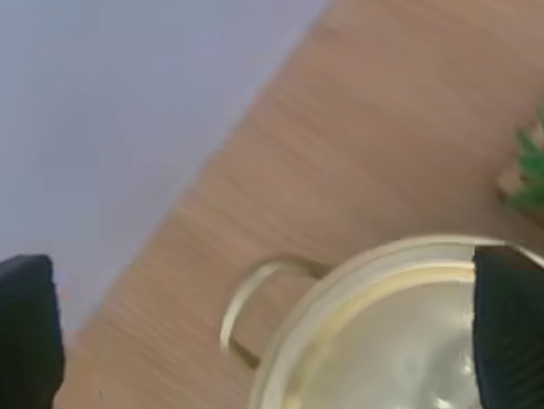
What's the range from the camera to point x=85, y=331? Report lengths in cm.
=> 44.1 centimetres
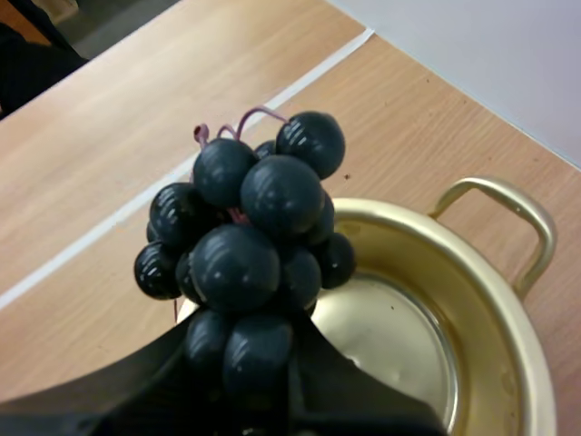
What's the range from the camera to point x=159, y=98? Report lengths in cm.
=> 35.4 centimetres
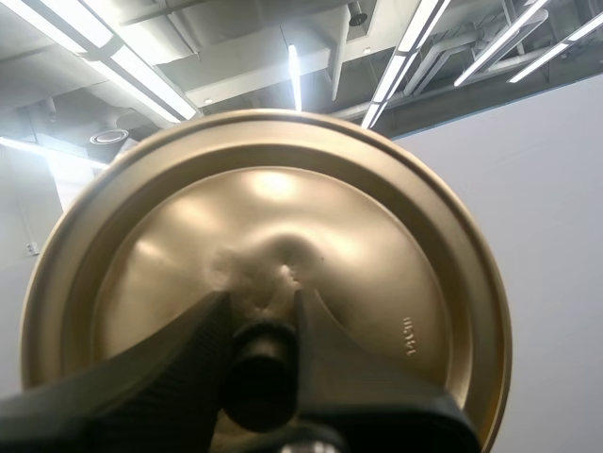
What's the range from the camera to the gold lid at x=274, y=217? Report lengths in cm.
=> 14.5 centimetres
